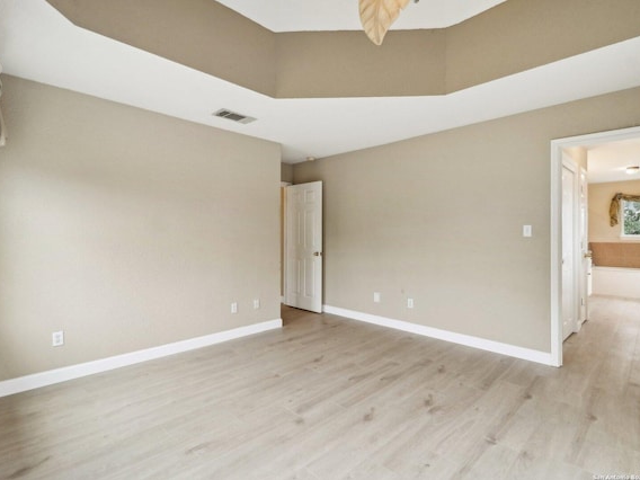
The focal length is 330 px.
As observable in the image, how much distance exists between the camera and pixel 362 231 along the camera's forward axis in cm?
475

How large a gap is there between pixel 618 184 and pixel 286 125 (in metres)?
8.02

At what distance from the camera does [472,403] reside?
2.39m

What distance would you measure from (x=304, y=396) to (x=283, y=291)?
11.1ft

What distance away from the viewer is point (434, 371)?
117 inches

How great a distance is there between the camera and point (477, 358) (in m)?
3.24

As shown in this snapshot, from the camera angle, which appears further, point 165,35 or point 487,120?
point 487,120

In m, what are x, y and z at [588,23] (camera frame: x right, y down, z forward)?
(1.79, -1.44, 2.11)

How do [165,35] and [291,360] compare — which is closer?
[165,35]

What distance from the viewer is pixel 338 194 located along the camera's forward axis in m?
5.07

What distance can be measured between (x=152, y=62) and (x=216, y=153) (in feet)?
4.76

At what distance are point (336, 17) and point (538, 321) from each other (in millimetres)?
3330

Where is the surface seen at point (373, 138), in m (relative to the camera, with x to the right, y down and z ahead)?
(0.69, -1.31, 4.16)

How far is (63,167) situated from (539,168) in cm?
433

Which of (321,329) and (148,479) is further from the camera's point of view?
(321,329)

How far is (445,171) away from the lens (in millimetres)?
3815

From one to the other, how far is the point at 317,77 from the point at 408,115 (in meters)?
1.05

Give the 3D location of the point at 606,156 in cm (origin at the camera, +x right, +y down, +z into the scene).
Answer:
(444, -130, 490)

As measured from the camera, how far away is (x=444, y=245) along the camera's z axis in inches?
152

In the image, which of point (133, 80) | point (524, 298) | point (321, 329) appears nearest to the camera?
point (133, 80)

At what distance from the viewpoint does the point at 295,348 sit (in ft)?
11.7

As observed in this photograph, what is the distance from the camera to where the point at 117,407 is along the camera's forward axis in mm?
2405

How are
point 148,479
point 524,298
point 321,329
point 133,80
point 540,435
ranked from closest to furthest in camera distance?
point 148,479, point 540,435, point 133,80, point 524,298, point 321,329
